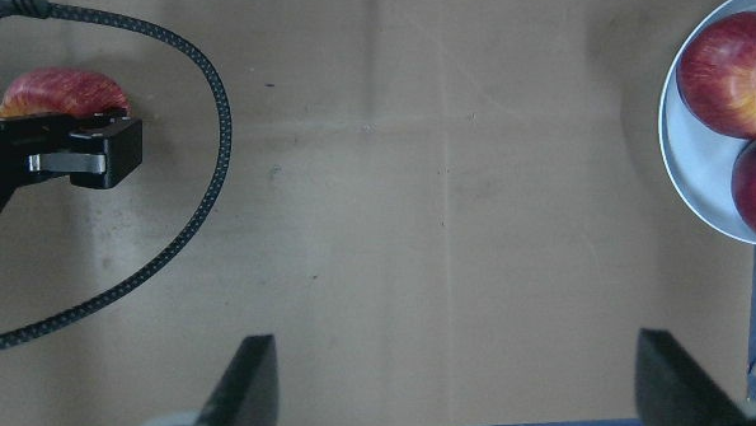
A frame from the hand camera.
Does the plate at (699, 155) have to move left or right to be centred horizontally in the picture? left
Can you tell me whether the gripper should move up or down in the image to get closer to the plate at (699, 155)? up
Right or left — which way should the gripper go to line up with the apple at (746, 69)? right
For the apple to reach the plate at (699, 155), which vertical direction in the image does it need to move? down
